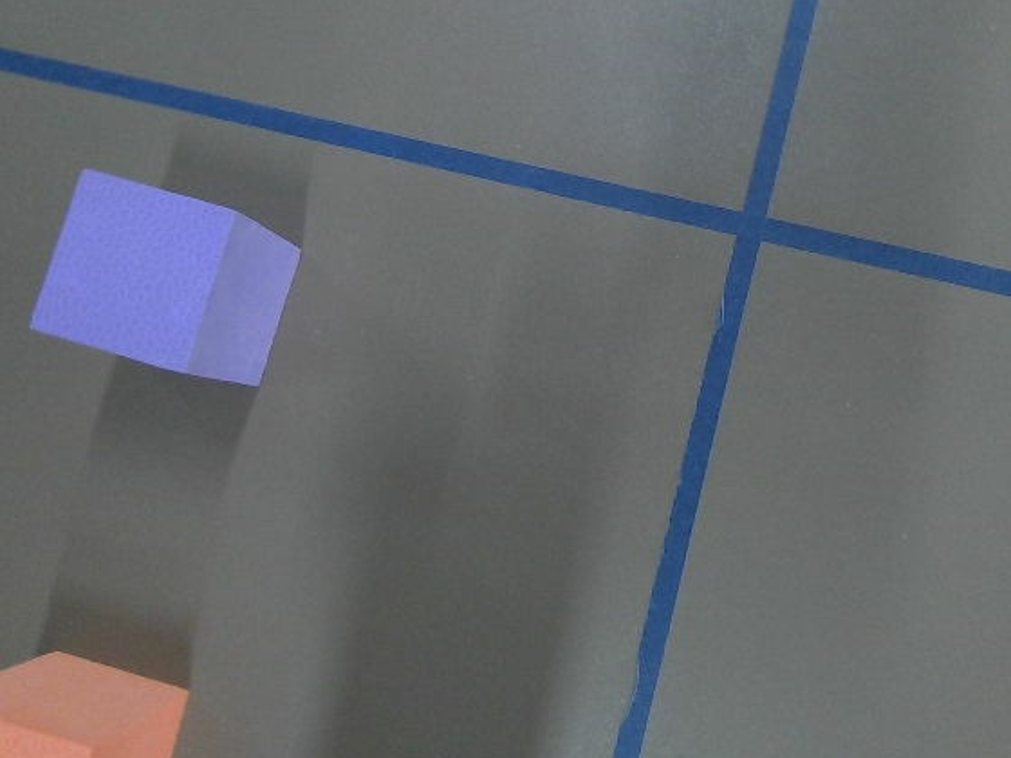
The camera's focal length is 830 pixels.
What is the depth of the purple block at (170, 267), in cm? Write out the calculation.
Actual span ~ 6.0 cm
Edges: (143, 362), (191, 199)
Span in the image = sqrt((191 - 143)**2 + (362 - 199)**2) = 170 px
Distance = focal length * actual span / span in the image = 830 * 6.0 / 170 = 29.3 cm
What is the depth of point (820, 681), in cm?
32.8
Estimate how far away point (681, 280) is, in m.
0.344
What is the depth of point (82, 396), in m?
0.354
